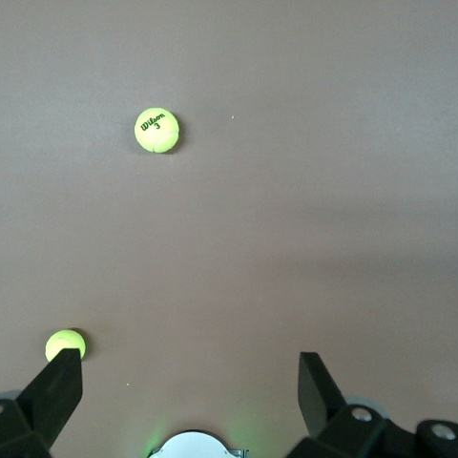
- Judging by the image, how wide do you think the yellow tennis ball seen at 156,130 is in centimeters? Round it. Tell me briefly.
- Just about 7 centimeters.
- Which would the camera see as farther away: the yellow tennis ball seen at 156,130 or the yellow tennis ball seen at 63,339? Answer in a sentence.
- That would be the yellow tennis ball seen at 63,339.
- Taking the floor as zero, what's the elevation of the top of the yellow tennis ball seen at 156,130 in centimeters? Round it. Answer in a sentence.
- It reaches 6 centimeters.
